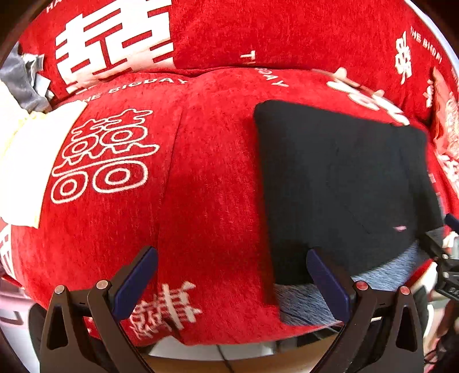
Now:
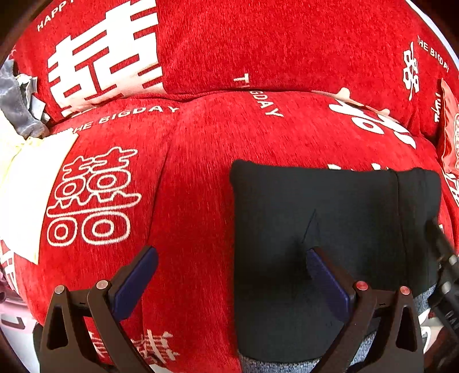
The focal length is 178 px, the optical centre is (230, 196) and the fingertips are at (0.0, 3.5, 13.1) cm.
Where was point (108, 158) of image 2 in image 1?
[122, 118]
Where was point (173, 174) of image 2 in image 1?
[191, 126]
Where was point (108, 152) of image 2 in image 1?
[122, 112]
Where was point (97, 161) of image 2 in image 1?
[111, 120]
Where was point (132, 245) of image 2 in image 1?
[149, 190]
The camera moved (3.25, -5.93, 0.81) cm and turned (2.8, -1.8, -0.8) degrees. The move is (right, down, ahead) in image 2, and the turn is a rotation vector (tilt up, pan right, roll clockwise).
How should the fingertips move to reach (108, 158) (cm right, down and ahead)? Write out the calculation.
Same point in image 1: (122, 118)
Lens distortion: too large to triangulate
Depth ≈ 24.2 cm
Right of the camera ≈ -20.5 cm
Down from the camera ≈ -6.3 cm
From the fingertips = (right, down, depth) - fingertips = (-20.5, -6.3, 24.2) - (0.0, 3.5, 13.1) = (-20.5, -9.8, 11.1) cm
Would the fingertips close on that exact spot? no
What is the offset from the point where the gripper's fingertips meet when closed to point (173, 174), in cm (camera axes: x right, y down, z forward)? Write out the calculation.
Same point in image 1: (191, 126)
Lens distortion: too large to triangulate
Depth ≈ 24.2 cm
Right of the camera ≈ -8.1 cm
Down from the camera ≈ -3.1 cm
From the fingertips = (right, down, depth) - fingertips = (-8.1, -3.1, 24.2) - (0.0, 3.5, 13.1) = (-8.1, -6.6, 11.1) cm
Would the fingertips close on that exact spot? no
